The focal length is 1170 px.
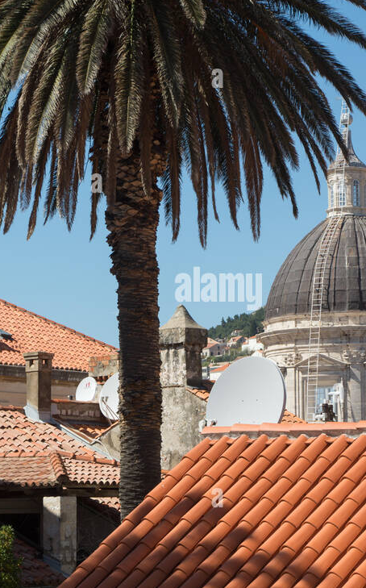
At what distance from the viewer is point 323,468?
1022 cm

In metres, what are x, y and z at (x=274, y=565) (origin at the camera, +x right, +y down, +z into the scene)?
(0.73, 2.16, 9.21)

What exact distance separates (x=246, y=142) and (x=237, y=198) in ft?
3.20

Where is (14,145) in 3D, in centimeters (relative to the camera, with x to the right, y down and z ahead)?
(-221, -195, 1549)

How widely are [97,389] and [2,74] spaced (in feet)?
60.1

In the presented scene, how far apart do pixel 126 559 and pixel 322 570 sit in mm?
2090

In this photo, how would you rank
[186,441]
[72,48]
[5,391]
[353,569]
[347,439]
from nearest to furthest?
[353,569], [347,439], [72,48], [186,441], [5,391]

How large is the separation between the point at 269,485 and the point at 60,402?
21.7m

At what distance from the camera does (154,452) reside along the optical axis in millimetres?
15115

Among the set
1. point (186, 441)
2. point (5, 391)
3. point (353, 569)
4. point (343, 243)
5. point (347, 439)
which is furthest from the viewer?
point (343, 243)

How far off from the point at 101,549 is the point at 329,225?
5617cm

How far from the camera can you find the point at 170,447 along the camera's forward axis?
26948mm

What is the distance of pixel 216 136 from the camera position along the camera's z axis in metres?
16.0

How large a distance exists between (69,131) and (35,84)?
1.26 metres

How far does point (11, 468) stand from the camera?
23.7 metres

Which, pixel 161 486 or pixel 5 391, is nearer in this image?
pixel 161 486

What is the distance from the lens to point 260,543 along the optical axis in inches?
377

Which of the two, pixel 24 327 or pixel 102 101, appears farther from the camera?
pixel 24 327

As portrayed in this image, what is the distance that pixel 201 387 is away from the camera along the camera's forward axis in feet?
90.5

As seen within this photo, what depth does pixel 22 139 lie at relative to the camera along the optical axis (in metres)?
14.4

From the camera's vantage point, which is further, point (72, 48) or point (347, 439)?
point (72, 48)

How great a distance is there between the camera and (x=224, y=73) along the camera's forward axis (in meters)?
14.7

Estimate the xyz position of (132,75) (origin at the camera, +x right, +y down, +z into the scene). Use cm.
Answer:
(-60, -261, 1407)
